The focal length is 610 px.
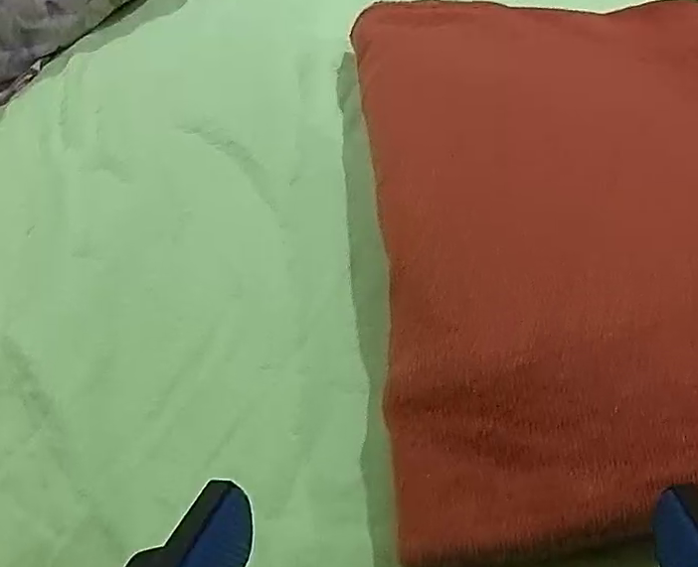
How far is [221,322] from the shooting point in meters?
0.234

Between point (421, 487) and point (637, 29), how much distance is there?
0.286 m

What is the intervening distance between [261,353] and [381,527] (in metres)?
0.078

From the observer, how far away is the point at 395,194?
24.5 cm

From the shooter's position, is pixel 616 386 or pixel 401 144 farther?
pixel 401 144

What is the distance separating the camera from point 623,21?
311mm

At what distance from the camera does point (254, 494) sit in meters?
0.185

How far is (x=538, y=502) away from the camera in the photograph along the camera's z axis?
0.147m

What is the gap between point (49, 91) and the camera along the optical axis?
0.399 m

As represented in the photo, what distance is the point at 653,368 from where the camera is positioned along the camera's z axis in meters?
0.160

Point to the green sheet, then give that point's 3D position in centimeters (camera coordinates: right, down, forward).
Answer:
(117, 274), at (-10.2, -0.5, 25.9)

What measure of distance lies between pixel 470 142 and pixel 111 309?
0.537 feet

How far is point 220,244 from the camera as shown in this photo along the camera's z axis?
0.264 metres

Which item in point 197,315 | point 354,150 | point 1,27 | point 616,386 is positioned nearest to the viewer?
point 616,386

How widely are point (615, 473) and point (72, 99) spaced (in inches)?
15.54

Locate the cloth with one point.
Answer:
[654, 274]

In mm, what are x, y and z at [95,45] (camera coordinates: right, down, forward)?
(-207, -189, 441)

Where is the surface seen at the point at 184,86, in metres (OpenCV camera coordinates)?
(-0.107, -0.124, 0.369)
